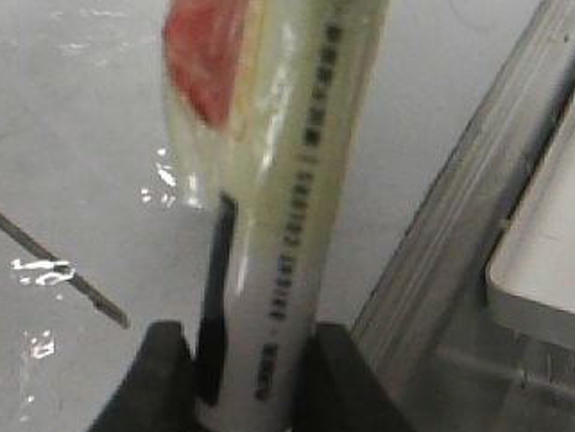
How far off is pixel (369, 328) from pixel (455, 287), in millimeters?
About 29 mm.

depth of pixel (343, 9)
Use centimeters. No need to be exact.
About 9 cm.

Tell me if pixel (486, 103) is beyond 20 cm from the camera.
Yes.

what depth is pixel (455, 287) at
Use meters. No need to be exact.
About 0.24 m.

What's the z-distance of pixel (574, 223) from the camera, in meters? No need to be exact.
About 0.46 m.

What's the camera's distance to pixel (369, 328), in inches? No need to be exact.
About 9 in.

